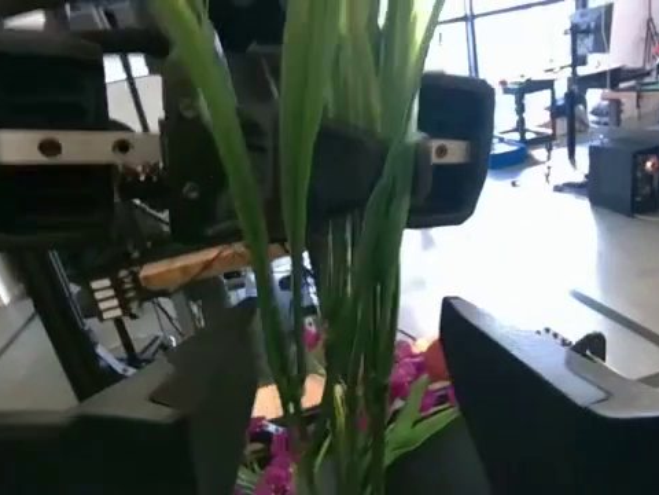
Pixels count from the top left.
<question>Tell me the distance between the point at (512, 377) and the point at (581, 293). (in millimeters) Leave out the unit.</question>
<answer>2670</answer>
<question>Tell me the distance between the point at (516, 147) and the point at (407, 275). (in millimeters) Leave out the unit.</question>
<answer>2447</answer>
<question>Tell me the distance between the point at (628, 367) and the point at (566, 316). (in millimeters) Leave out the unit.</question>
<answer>431</answer>
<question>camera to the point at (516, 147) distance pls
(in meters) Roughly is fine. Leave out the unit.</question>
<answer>4.59</answer>
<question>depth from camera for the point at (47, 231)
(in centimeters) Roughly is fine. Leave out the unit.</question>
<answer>14</answer>
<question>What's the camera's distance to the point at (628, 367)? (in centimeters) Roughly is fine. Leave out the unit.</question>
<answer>184</answer>
